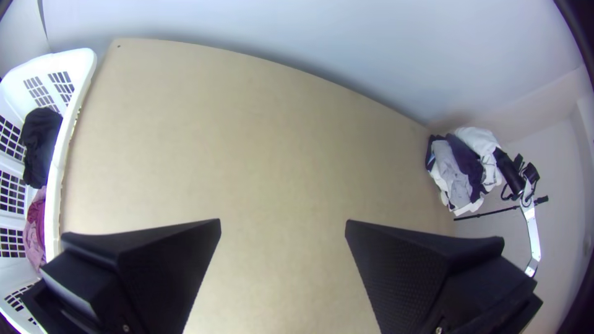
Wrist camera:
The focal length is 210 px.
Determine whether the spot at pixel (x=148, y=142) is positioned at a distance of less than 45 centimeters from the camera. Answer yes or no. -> yes
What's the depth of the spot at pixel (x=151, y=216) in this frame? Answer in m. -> 0.254 meters
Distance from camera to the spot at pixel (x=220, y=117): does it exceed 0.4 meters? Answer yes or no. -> no
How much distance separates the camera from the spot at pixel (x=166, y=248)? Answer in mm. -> 60 millimeters
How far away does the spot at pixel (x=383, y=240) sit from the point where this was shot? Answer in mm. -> 71 millimeters
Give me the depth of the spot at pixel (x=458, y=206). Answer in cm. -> 56.9 centimeters
